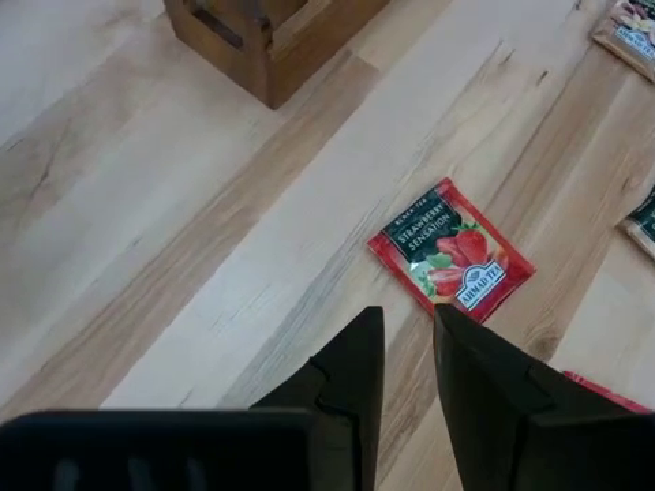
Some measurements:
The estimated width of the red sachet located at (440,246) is 7.4 cm.
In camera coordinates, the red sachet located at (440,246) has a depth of 25.0 cm.
